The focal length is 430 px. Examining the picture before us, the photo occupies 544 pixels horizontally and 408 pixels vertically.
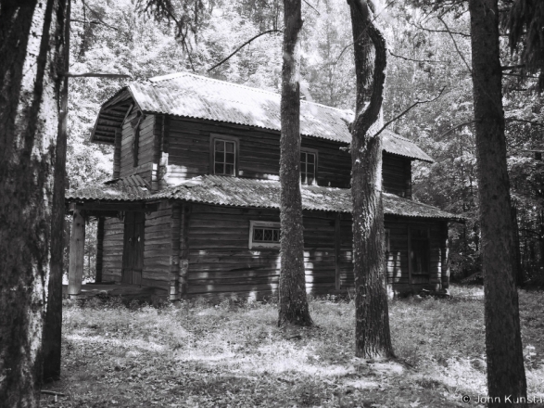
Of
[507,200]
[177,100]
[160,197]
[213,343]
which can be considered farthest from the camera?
[177,100]

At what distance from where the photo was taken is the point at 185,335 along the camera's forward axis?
9.29 metres

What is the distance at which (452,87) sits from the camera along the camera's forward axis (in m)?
25.9

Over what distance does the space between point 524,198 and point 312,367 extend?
18214mm

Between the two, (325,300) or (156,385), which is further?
(325,300)

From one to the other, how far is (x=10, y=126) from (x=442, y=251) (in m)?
19.6

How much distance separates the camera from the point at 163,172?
14213 mm

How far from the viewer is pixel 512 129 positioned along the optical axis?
22470mm

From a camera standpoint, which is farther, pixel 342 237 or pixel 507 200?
pixel 342 237

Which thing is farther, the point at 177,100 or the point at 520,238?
the point at 520,238

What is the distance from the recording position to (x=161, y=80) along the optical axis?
15924mm

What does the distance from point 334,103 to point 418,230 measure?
59.8 feet

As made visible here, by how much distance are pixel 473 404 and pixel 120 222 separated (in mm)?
13995

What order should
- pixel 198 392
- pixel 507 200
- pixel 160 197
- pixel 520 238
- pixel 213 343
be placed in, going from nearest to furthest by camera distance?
pixel 507 200, pixel 198 392, pixel 213 343, pixel 160 197, pixel 520 238

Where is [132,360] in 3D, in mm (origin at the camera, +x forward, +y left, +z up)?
(7424, 2421, -2701)

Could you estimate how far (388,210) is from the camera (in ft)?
54.4

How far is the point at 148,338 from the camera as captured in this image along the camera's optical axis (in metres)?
8.89

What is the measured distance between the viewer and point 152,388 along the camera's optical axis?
6.03 m

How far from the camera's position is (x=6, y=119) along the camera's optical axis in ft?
10.7

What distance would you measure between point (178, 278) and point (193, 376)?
653cm

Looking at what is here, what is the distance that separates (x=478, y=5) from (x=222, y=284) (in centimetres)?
1089

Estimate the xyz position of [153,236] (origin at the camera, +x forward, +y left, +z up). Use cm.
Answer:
(1444, 399, -111)

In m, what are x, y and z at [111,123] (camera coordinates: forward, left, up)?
(17.47, 6.53, 3.26)
